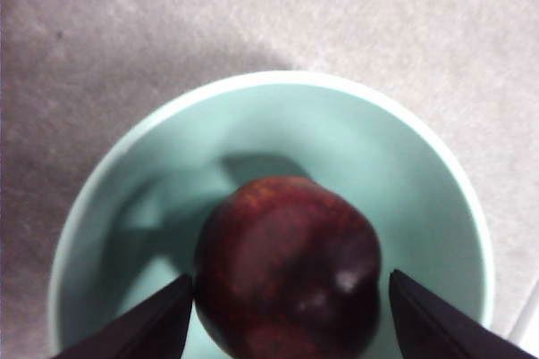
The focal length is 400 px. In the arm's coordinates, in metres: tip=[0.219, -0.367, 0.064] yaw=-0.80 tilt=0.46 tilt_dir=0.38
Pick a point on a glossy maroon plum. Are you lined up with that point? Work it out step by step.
Glossy maroon plum: pixel (288, 275)
Spot straight below the gripper: (296, 283)
Offset right in the image ≈ -0.007 m
Offset up in the image ≈ 0.007 m
Image right, in the arm's axes = (cos(yaw), sin(yaw)) = (cos(-0.80), sin(-0.80)) = (0.697, -0.717)
Image up, in the arm's axes = (-sin(yaw), cos(yaw)) = (0.717, 0.697)
Move = offset right × image right + offset up × image up = -0.007 × (0.697, -0.717) + 0.007 × (0.717, 0.697) = (0.000, 0.010) m
Target = tip + move = (0.219, -0.367) + (0.000, 0.010) = (0.219, -0.357) m
Length of the move = √(0.000² + 0.010²) = 0.010 m
Lined up (within 0.02 m)? 0.010 < 0.02, so yes
